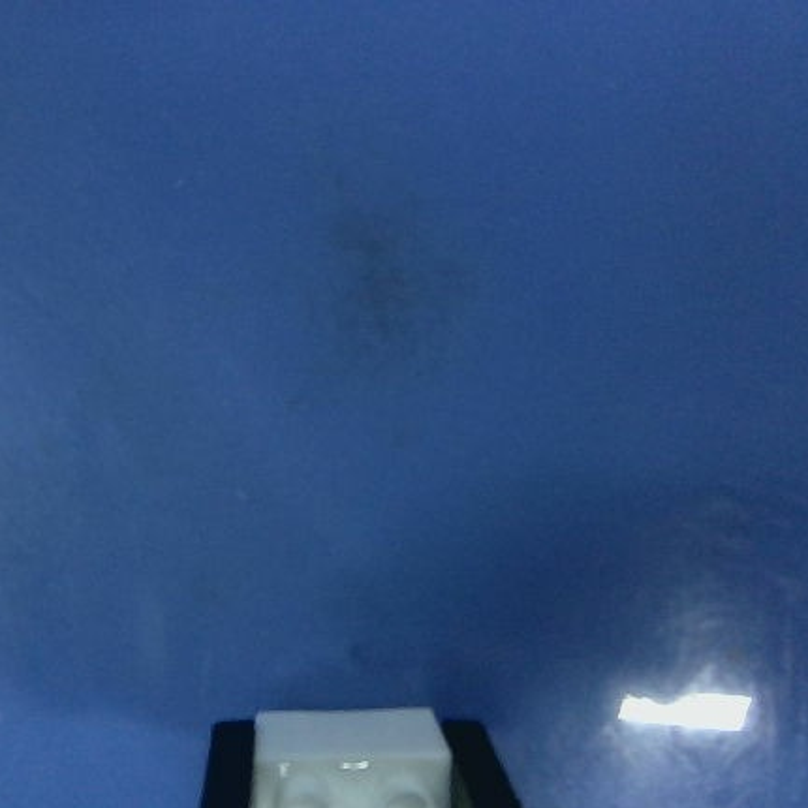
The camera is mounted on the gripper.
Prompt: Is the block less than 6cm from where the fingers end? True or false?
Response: true

